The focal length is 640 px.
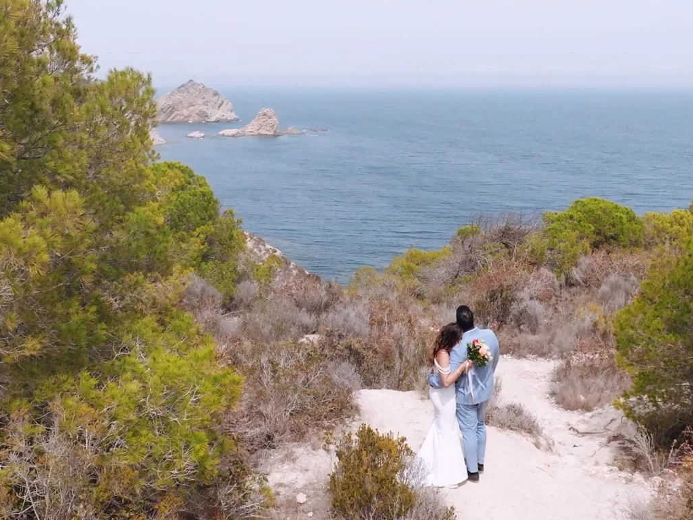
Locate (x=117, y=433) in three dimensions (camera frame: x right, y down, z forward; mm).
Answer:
(-1715, 1295, 4779)

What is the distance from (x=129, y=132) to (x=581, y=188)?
5736 cm

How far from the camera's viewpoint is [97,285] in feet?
18.2

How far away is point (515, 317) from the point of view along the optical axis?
1341 cm

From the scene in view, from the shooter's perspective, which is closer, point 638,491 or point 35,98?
point 35,98

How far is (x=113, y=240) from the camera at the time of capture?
5.56 m

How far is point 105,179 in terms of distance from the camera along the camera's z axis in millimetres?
5776

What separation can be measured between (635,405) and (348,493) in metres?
4.23

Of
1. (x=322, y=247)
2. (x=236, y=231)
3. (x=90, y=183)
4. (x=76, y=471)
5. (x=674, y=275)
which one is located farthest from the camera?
(x=322, y=247)

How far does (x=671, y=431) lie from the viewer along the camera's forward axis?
24.6ft

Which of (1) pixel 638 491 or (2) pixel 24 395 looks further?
(1) pixel 638 491

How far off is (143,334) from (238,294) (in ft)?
30.0

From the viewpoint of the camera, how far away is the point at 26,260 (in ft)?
13.8

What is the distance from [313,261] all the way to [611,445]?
31.9 meters

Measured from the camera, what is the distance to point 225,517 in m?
5.55

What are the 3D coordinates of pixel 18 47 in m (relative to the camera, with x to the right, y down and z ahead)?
(-2.43, -1.57, 4.74)

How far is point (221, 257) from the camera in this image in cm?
1640

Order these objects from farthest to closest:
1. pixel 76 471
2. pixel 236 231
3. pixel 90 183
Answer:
pixel 236 231
pixel 90 183
pixel 76 471

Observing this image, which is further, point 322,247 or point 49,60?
point 322,247

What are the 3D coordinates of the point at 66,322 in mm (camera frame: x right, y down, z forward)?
(-2182, 486, 4975)

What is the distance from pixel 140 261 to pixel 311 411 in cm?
304

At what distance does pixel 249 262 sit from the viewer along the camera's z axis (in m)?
17.1

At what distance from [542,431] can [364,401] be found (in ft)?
7.72
